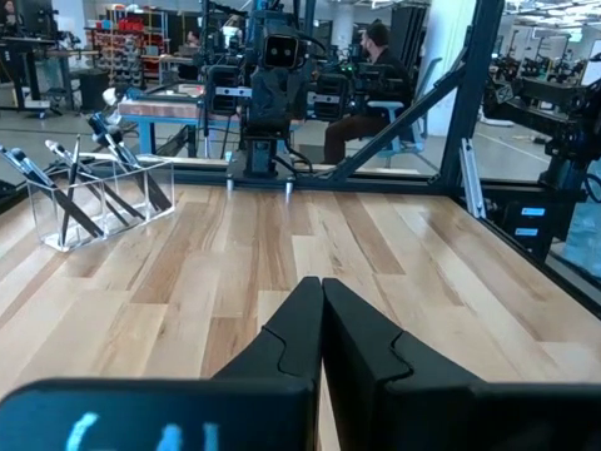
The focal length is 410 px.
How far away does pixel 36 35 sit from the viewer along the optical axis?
14.974 feet

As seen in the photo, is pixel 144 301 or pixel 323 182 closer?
pixel 144 301

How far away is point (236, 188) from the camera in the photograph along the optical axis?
0.741m

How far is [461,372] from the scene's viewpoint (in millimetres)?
62

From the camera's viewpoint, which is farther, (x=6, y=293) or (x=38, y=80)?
(x=38, y=80)

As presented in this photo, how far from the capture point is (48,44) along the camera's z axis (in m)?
4.655

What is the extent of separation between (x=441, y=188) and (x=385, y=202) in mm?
132

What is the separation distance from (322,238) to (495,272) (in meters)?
0.225

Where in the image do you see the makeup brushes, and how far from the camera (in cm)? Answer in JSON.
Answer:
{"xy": [69, 202], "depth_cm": 48.1}

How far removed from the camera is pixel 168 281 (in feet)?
1.429

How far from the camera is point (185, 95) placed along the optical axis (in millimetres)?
1956

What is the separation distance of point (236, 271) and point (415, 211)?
368 millimetres

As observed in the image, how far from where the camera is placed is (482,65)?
69.2cm

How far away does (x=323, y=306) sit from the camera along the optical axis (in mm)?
87

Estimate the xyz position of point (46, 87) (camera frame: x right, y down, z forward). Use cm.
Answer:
(-323.3, -176.4, 504.9)

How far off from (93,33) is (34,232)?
5105 mm

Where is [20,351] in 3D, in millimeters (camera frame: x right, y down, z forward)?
(-228, 103, 320)

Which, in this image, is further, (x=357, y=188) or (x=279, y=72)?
(x=357, y=188)
